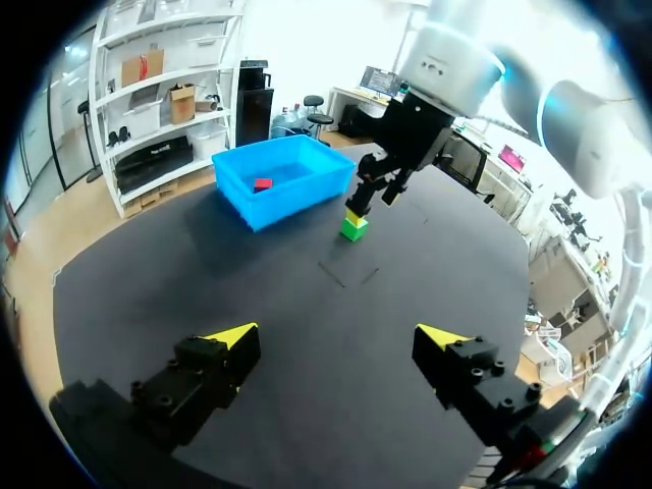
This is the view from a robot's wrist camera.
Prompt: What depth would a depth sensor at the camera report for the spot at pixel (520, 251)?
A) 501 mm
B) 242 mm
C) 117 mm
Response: A) 501 mm

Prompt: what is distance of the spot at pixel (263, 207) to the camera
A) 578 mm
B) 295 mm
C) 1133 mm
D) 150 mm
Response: B) 295 mm

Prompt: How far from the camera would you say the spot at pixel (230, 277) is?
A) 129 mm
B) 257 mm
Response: B) 257 mm

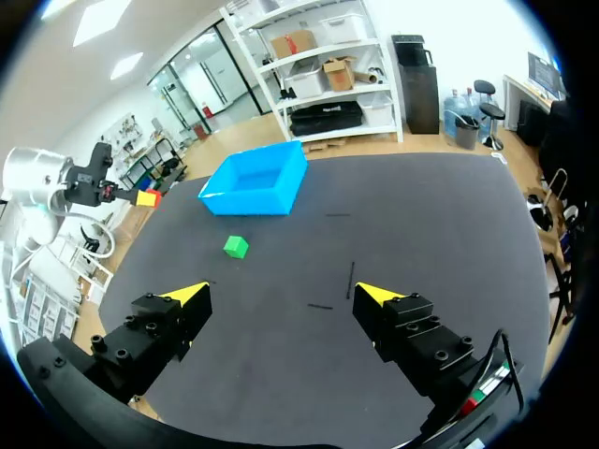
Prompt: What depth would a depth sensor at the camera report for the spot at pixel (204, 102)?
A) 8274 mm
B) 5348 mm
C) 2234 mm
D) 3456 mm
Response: D) 3456 mm

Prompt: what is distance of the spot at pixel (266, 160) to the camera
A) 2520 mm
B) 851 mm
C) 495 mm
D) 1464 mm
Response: C) 495 mm

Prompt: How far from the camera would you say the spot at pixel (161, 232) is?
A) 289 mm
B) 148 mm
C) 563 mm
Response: C) 563 mm

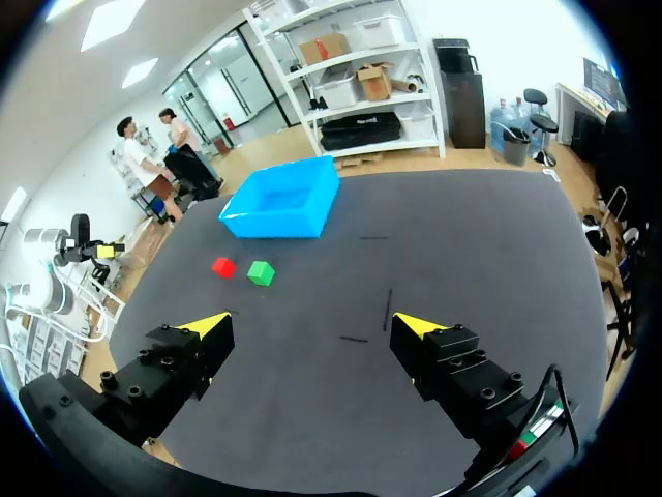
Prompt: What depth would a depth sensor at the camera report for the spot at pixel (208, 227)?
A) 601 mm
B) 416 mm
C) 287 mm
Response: A) 601 mm

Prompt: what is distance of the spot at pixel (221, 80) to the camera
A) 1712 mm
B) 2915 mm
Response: B) 2915 mm

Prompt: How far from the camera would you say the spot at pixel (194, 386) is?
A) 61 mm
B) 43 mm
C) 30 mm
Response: A) 61 mm

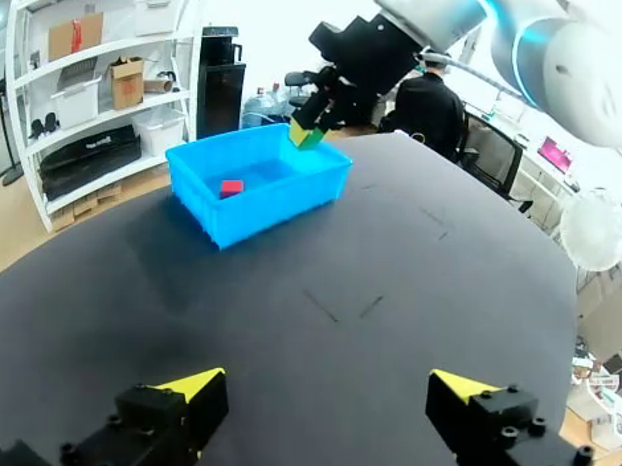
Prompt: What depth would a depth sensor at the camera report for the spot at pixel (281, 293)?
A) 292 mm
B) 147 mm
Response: A) 292 mm

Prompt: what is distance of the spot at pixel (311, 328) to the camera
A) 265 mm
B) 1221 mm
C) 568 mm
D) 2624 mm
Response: A) 265 mm

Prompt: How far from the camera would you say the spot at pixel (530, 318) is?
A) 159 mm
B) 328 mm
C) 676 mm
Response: B) 328 mm

